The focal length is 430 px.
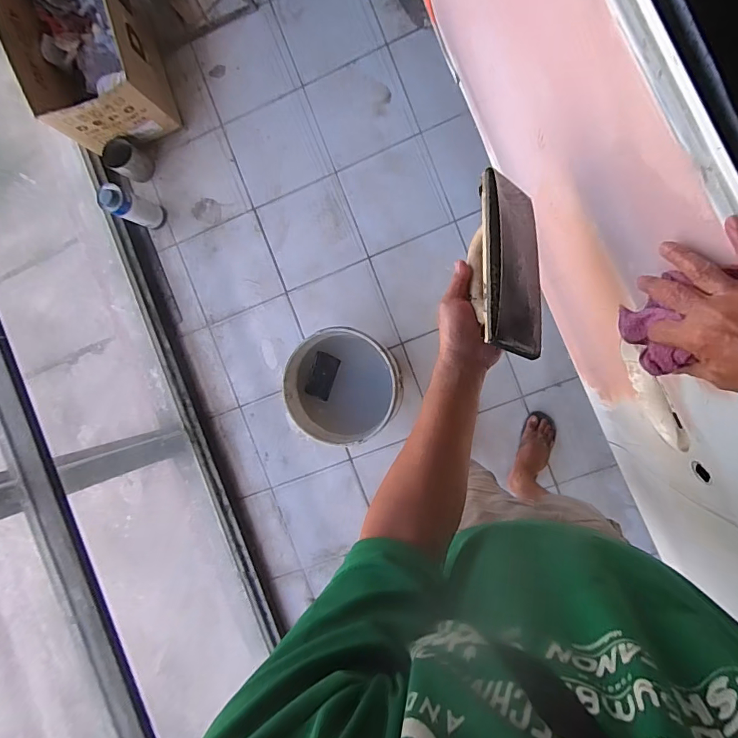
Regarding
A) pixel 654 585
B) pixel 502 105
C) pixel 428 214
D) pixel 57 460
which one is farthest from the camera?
pixel 428 214

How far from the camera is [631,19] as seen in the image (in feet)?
1.319

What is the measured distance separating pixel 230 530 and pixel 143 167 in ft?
4.344

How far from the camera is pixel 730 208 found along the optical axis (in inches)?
14.57

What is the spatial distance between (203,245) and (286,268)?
32.9 centimetres

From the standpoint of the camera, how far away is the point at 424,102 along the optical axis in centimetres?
137.6

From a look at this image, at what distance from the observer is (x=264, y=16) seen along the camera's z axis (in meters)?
1.490

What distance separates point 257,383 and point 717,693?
5.084 feet

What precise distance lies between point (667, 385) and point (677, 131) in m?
0.295

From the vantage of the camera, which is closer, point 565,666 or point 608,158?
point 565,666

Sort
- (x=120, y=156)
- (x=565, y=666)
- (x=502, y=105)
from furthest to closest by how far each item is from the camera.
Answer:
(x=120, y=156) > (x=502, y=105) > (x=565, y=666)

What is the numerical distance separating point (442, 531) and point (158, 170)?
167.9 cm

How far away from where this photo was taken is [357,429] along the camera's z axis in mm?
1197

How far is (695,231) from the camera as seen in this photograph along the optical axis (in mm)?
403

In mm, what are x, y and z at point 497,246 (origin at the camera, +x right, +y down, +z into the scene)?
(147, -139, 479)

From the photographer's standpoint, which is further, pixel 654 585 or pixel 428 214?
pixel 428 214

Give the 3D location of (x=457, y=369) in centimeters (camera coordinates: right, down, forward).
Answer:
(10.8, 0.1, 50.5)

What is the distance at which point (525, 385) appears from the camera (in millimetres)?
1368

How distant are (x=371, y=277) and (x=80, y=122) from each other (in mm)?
983

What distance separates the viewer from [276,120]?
1501mm

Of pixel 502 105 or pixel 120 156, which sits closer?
pixel 502 105

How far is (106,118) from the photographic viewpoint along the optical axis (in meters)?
1.407

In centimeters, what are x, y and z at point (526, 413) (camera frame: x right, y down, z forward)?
(51.9, 14.3, 137.4)
